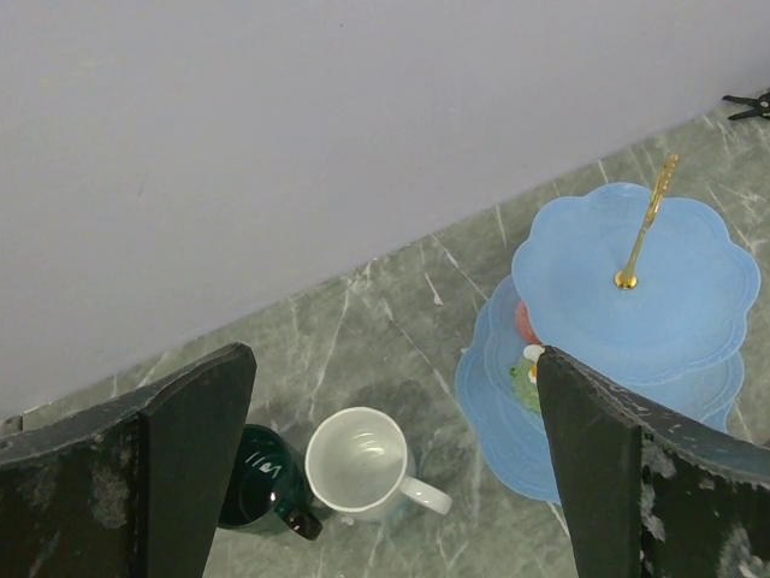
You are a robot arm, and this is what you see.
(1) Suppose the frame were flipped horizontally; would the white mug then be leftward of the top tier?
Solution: no
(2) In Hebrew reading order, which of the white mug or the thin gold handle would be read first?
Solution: the thin gold handle
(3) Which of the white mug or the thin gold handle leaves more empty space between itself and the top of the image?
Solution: the white mug
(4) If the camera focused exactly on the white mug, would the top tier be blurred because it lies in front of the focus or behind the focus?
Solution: in front of the focus
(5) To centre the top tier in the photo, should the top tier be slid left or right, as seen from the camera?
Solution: left
